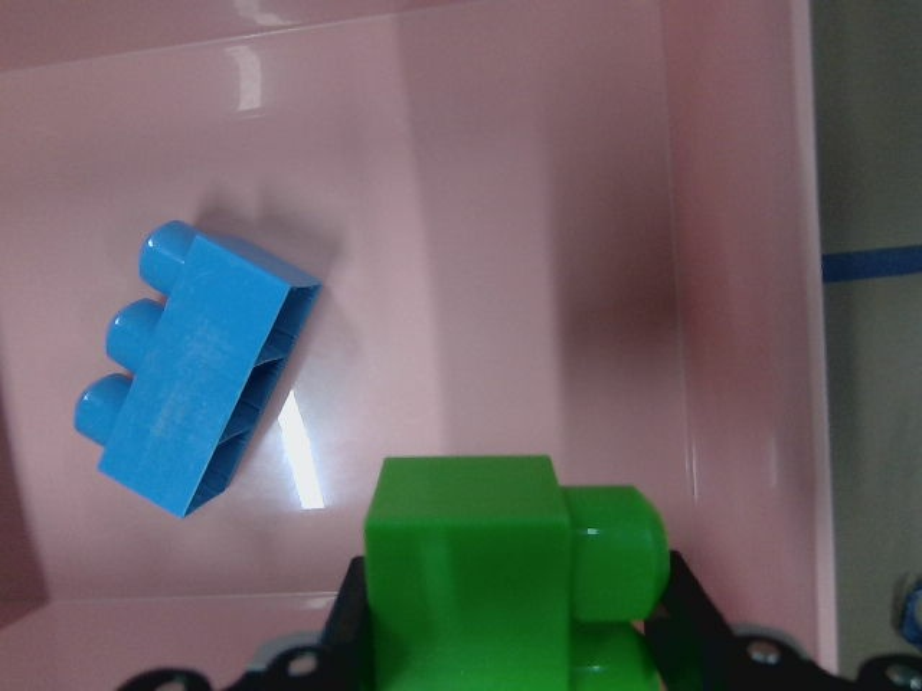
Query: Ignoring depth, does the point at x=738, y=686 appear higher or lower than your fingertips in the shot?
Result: Lower.
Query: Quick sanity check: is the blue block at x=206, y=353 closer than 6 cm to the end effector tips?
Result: No.
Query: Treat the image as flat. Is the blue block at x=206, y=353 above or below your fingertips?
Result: Above.
